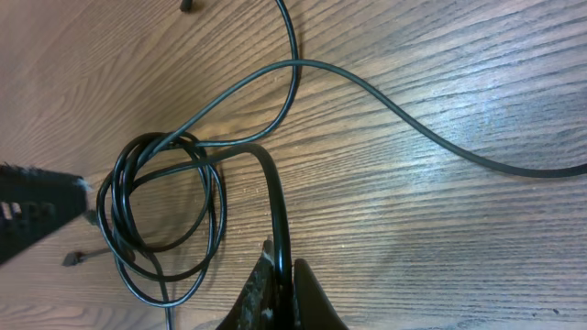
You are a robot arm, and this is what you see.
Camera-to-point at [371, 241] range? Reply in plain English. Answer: Depth: 19.1 cm.
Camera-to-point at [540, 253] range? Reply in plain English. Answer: Depth: 14.8 cm.
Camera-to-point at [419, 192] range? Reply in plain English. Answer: Depth: 17.6 cm.
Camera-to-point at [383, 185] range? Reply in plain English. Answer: Depth: 18.7 cm.
